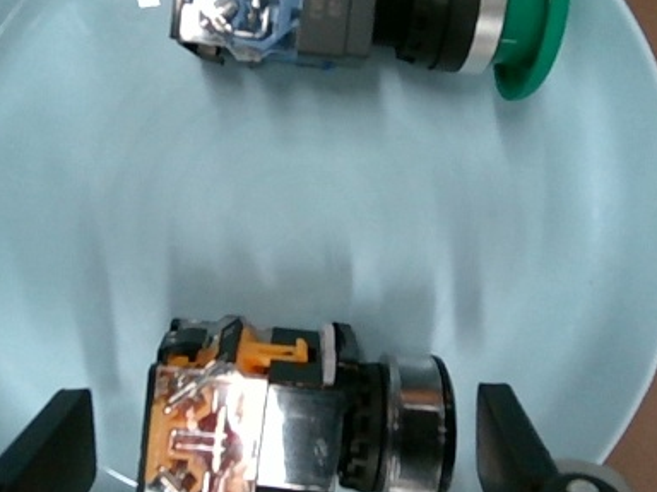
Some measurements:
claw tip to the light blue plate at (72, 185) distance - 0.075 m
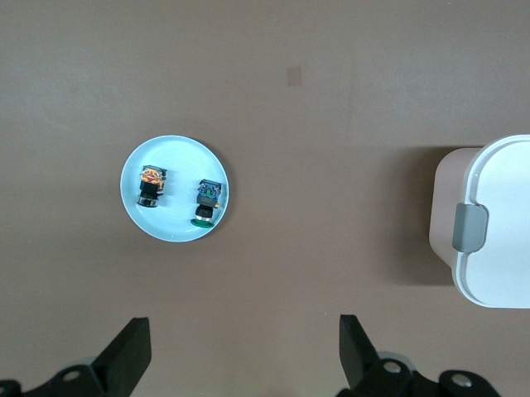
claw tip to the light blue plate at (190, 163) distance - 0.426 m
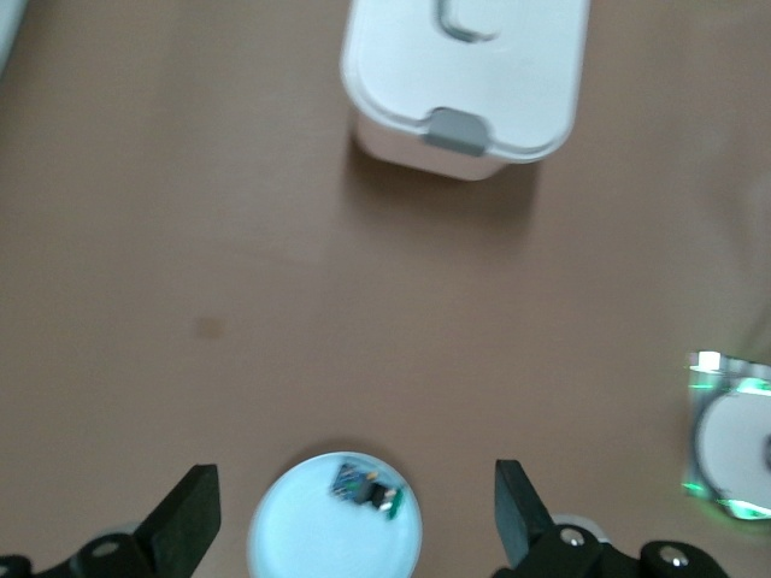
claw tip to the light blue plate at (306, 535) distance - 0.422 m
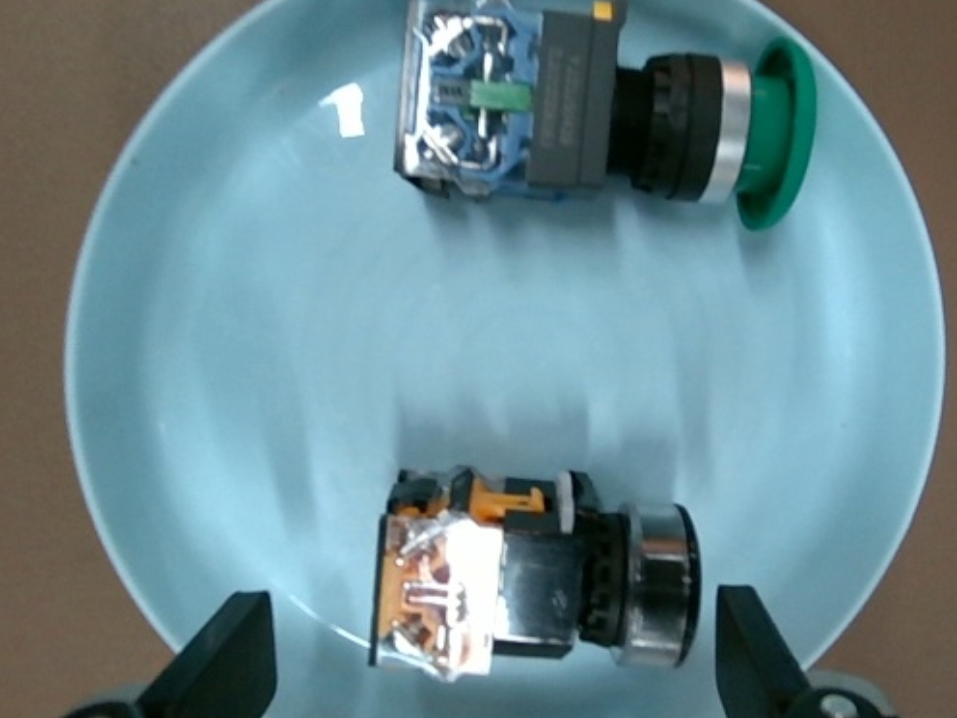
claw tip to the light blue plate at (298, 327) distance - 0.076 m
